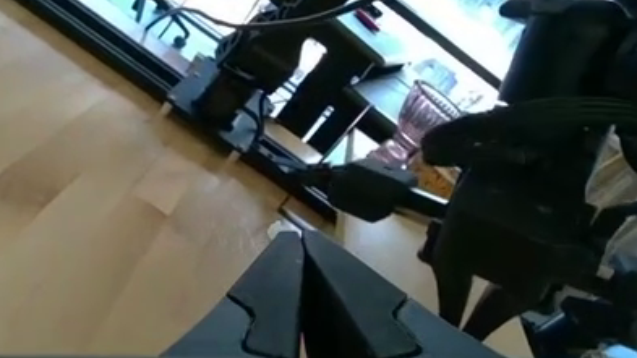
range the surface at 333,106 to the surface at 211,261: 61 cm
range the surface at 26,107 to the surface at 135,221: 16 cm
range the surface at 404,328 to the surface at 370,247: 35 cm
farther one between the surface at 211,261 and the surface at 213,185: the surface at 213,185
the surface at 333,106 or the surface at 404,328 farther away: the surface at 333,106
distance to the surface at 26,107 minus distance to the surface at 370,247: 7 cm
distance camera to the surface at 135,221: 48 cm
